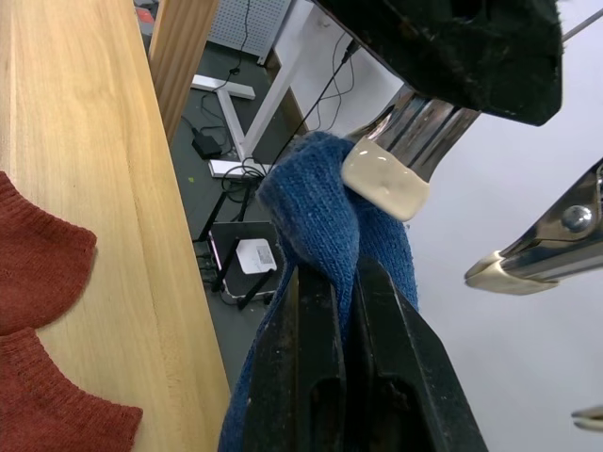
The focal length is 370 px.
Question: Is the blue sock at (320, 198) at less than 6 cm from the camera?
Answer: No

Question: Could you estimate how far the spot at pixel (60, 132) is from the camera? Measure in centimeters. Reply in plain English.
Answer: The camera is separated from the spot at pixel (60, 132) by 25 cm.

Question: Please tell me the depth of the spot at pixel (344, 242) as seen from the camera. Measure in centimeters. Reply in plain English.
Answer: In this image, the depth of the spot at pixel (344, 242) is roughly 8 cm.

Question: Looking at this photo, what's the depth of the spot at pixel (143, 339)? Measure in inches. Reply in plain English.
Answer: The z-distance from the camera to the spot at pixel (143, 339) is 8 in.

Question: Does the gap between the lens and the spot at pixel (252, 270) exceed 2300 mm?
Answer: No

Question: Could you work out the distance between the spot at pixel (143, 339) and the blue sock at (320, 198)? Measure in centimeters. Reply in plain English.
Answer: Straight-line distance, the spot at pixel (143, 339) to the blue sock at (320, 198): 17 cm.

